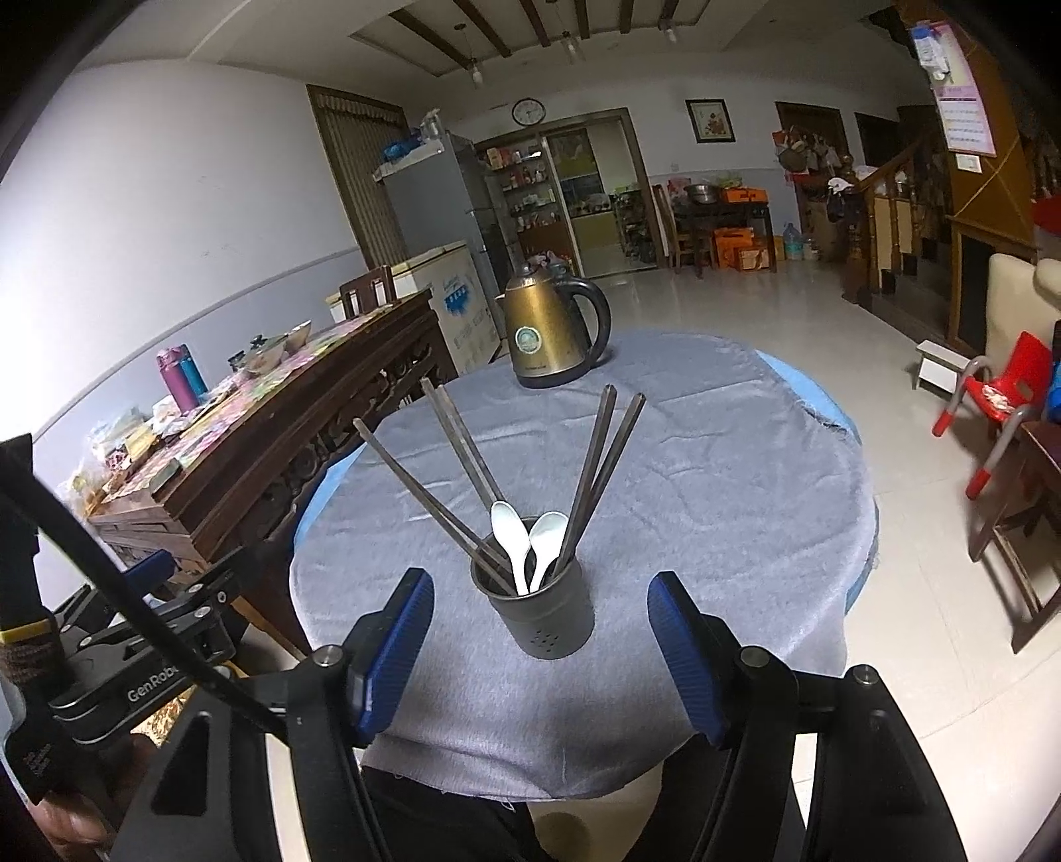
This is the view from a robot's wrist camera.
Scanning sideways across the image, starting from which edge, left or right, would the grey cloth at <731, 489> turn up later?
left
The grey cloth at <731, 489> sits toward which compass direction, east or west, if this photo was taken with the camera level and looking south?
west
